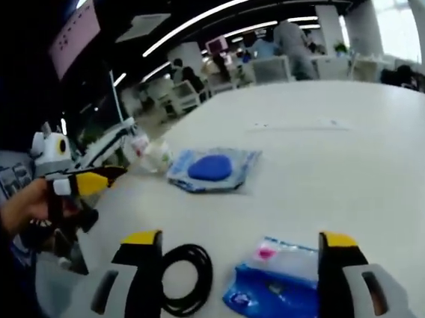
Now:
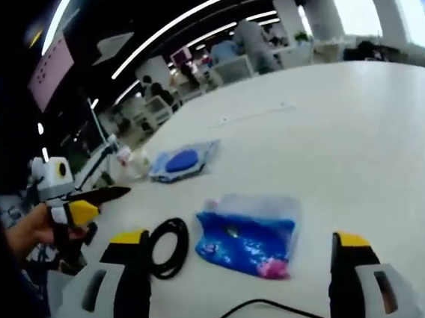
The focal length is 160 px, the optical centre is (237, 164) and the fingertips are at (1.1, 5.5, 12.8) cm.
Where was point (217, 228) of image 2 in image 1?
[257, 282]
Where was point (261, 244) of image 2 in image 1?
[306, 306]
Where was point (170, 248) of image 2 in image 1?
[188, 285]
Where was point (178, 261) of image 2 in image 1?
[197, 300]
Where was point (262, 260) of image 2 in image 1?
out of view
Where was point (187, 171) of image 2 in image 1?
[217, 184]
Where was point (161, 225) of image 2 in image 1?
[178, 249]
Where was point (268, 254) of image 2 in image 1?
[312, 316]
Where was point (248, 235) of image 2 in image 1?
[293, 295]
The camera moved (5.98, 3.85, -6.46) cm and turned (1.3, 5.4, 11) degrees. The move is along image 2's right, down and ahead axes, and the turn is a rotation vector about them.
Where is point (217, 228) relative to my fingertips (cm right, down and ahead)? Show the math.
In image 1: (257, 282)
Lens distortion: too large to triangulate
Estimated depth ≈ 20.3 cm
Right of the camera ≈ -2.7 cm
Down from the camera ≈ 8.6 cm
From the fingertips = (right, down, depth) − fingertips = (-2.7, 8.6, 20.3) − (1.1, 5.5, 12.8) = (-3.8, 3.1, 7.5) cm
Between the fingers? no
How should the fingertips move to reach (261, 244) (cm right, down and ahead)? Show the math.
In image 1: (306, 306)
Lens distortion: too large to triangulate
Estimated depth ≈ 17.1 cm
Right of the camera ≈ 2.9 cm
Down from the camera ≈ 9.5 cm
From the fingertips = (right, down, depth) − fingertips = (2.9, 9.5, 17.1) − (1.1, 5.5, 12.8) = (1.8, 4.0, 4.3) cm
Between the fingers? no
